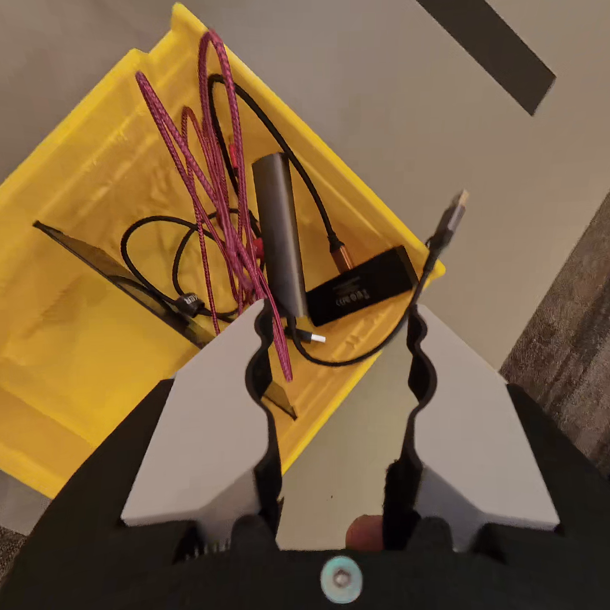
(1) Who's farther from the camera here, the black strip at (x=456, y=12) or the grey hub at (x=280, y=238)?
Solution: That would be the black strip.
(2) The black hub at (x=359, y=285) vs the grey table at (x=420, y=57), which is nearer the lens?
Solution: It's the black hub.
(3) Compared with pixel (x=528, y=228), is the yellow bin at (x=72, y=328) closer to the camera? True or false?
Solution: true
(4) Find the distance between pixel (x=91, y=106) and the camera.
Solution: Around 20.8 cm.
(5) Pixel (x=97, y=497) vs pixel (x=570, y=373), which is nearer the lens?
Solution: pixel (x=97, y=497)
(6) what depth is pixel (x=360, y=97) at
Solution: 32.9 cm from the camera.
